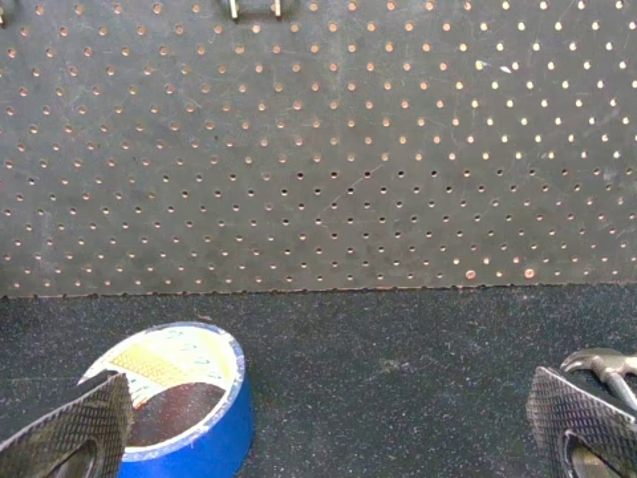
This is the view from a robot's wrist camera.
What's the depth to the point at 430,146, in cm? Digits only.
32.4
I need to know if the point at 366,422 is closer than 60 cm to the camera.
Yes.
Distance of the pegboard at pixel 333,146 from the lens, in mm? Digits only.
326
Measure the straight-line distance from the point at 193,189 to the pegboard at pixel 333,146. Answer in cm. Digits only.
11.4
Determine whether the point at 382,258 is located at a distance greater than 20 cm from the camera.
Yes.
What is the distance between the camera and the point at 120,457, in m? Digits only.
0.093
